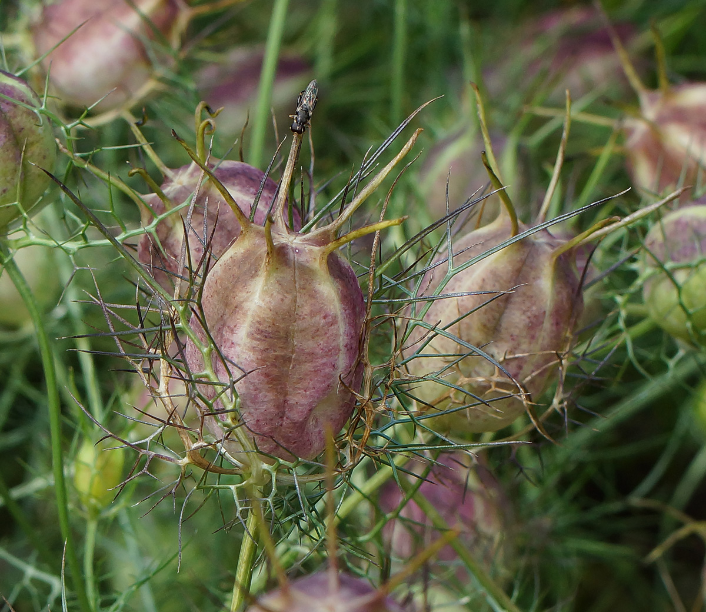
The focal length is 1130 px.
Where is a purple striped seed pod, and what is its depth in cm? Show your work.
Location: (496, 325)
Endpoints: (443, 428), (545, 229)
Apparent span = √((545 − 443)² + (428 − 229)²) = 224 px
Real span ≈ 2.8 cm
Distance = focal length × real span ÷ apparent span = 1130 × 2.8 ÷ 224 = 14.1 cm
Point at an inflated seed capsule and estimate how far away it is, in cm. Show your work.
Location: (281, 332)
Endpoints: (244, 459), (309, 115)
Apparent span = √((309 − 244)² + (459 − 115)²) = 350 px
Real span ≈ 3.8 cm
Distance = focal length × real span ÷ apparent span = 1130 × 3.8 ÷ 350 = 12.3 cm
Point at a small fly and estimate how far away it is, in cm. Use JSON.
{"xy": [305, 108], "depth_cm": 12.6}
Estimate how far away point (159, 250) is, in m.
0.137
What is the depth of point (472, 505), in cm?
19.9
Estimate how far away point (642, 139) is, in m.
0.213
